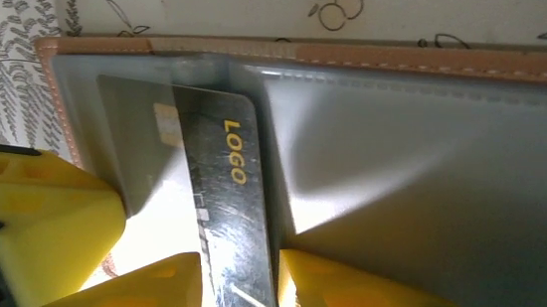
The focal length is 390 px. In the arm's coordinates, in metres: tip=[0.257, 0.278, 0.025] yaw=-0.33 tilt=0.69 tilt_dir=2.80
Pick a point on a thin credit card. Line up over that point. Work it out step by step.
Thin credit card: at (209, 122)
Spot straight below the gripper: (254, 256)
Offset right in the picture ≈ -0.013 m
Offset up in the picture ≈ 0.034 m
Picture right, in the arm's axes = (cos(yaw), sin(yaw)) = (cos(-0.33), sin(-0.33)) = (0.946, -0.324)
Picture up, in the arm's axes = (-sin(yaw), cos(yaw)) = (0.324, 0.946)
Move = offset right × picture right + offset up × picture up = -0.013 × (0.946, -0.324) + 0.034 × (0.324, 0.946) = (-0.001, 0.036) m
Goal = tip + move = (0.257, 0.278) + (-0.001, 0.036) = (0.256, 0.314) m
Distance to move = √((-0.001)² + 0.036²) = 0.036 m
Already lined up (within 0.02 m)? 0.036 ≥ 0.02, so no
